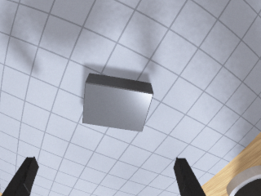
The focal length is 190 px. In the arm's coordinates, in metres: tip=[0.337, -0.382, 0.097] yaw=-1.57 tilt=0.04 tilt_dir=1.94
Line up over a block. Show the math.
Block: at (116, 102)
Spot straight below the gripper: (109, 115)
Error right in the image ≈ 0.006 m
Error up in the image ≈ 0.014 m
Image right, in the arm's axes = (cos(yaw), sin(yaw)) = (cos(-1.57), sin(-1.57)) = (0.001, -1.000)
Image up, in the arm's axes = (-sin(yaw), cos(yaw)) = (1.000, 0.001)
Move = error right × image right + error up × image up = 0.006 × (0.001, -1.000) + 0.014 × (1.000, 0.001) = (0.014, -0.006) m
Goal = tip + move = (0.337, -0.382) + (0.014, -0.006) = (0.351, -0.388) m
Length of the move = √(0.014² + (-0.006)²) = 0.015 m
Lined up already (within 0.02 m)? 0.015 < 0.02, so yes
